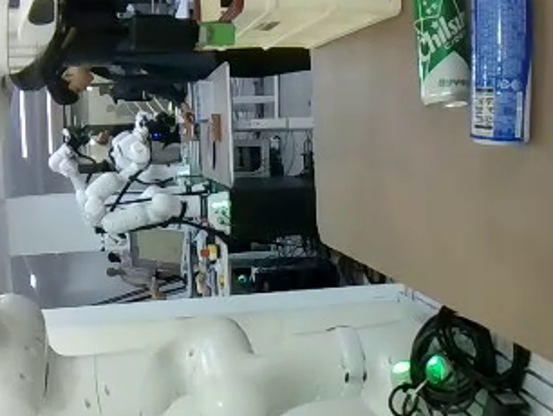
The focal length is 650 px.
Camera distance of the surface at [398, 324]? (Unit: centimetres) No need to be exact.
102

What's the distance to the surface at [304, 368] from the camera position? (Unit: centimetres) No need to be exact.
96

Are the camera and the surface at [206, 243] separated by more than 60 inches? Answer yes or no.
Yes.

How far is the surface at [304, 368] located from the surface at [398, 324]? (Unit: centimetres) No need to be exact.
18

